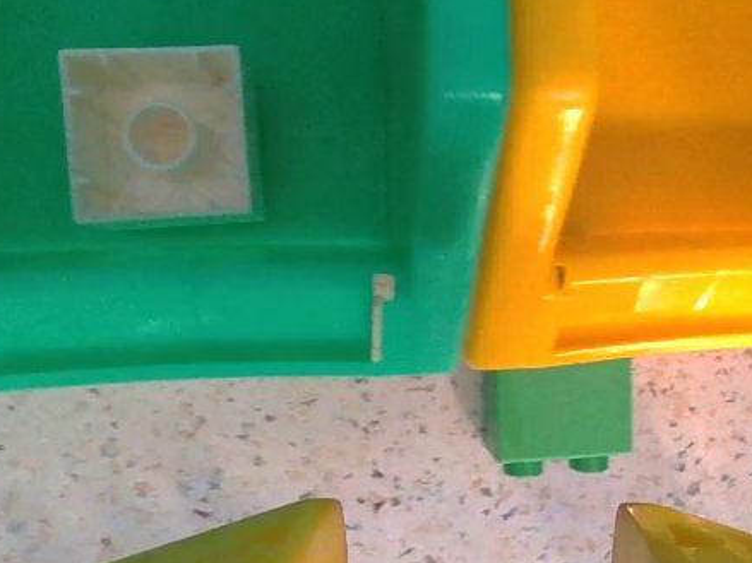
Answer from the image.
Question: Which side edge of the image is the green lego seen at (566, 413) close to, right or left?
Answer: Right.

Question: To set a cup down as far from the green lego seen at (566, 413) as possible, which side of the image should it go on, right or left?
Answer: Left.

